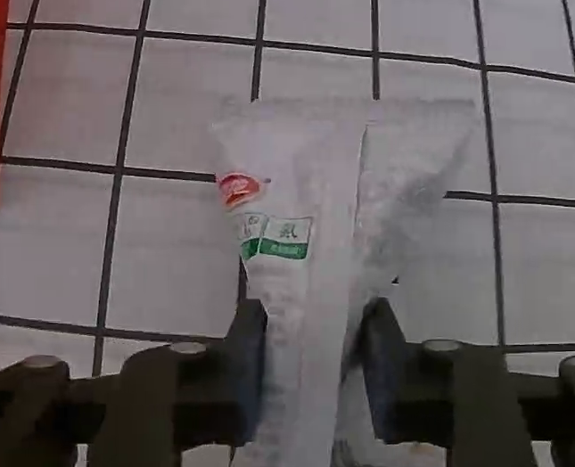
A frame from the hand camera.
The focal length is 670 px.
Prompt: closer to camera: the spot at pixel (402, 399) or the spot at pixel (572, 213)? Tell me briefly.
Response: Pretty sure it's the spot at pixel (402, 399).

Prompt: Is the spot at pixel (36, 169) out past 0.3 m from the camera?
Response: nope

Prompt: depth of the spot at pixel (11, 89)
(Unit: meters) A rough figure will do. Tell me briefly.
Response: The camera is 0.19 m from the spot at pixel (11, 89).

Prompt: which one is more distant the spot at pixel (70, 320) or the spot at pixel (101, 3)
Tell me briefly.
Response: The farther one is the spot at pixel (101, 3).

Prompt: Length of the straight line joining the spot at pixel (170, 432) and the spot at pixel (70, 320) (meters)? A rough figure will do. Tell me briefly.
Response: 0.11 m or so.

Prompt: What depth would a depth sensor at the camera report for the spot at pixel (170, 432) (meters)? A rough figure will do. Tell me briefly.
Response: Roughly 0.08 m.

